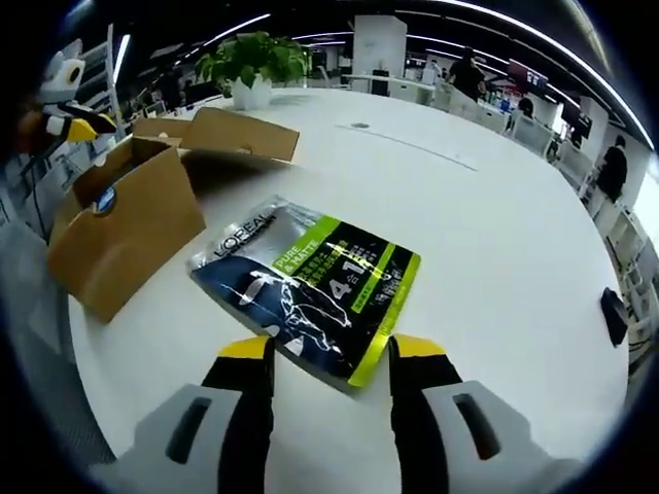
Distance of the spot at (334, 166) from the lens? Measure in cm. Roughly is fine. Around 28 centimetres.
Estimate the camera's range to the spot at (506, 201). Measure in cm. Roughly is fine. Estimated at 24 centimetres.
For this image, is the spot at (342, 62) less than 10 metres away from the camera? Yes
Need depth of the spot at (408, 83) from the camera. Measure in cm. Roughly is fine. That's 218 centimetres.
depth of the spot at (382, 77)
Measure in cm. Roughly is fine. The depth is 265 centimetres.
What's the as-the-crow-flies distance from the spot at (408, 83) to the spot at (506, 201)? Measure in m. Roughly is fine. roughly 2.93 metres
